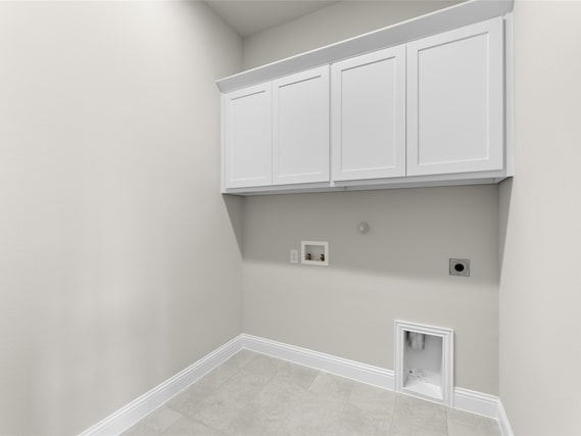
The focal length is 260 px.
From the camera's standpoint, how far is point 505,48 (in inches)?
49.7

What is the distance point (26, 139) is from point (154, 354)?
135 cm

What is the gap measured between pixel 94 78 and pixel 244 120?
0.96 m

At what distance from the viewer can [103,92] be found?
1.39 meters

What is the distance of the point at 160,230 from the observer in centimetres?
170

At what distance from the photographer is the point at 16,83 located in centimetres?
110

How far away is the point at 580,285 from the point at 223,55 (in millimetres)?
2540

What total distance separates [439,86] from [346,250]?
3.90 feet

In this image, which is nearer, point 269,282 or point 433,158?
point 433,158

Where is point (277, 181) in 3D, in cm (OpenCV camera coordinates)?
(-9, -27, 190)

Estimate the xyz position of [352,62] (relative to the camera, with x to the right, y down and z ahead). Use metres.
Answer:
(0.40, -0.98, 1.62)

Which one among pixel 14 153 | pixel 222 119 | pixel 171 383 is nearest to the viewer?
pixel 14 153

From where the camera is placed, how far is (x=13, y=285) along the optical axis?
3.59 ft

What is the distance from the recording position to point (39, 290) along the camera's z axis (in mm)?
1163

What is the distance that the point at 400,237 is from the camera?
5.83 feet

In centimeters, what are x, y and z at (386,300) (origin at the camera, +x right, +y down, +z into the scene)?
(68, 59, 182)

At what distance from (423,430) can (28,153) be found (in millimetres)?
2405

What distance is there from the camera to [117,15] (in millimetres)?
1450

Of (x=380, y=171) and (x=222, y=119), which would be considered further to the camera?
(x=222, y=119)

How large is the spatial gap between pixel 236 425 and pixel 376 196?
1685 mm

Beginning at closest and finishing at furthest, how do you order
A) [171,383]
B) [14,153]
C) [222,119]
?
[14,153] → [171,383] → [222,119]

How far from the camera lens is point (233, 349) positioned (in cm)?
224

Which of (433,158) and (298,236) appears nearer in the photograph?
(433,158)
